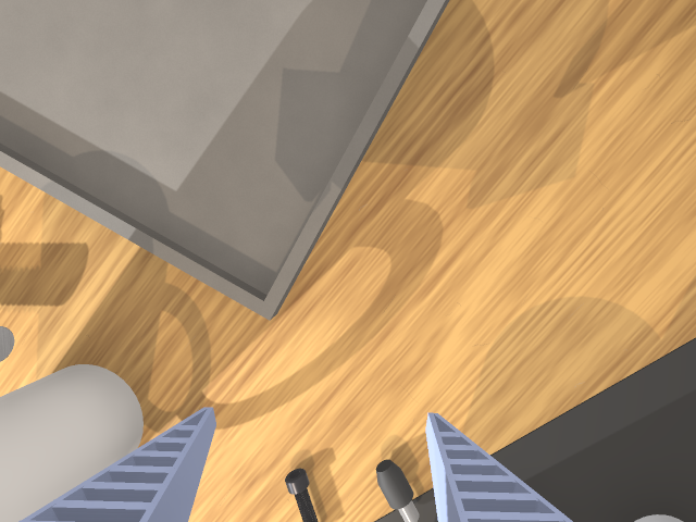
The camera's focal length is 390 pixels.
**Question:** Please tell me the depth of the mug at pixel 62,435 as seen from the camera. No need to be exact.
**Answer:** Around 0.18 m.

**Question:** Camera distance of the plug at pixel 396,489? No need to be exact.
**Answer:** Around 0.21 m.

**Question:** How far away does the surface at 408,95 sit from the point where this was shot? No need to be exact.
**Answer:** Around 0.20 m.

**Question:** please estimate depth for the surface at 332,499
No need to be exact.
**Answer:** Around 0.22 m.

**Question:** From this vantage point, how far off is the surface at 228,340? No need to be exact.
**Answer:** Around 0.22 m.

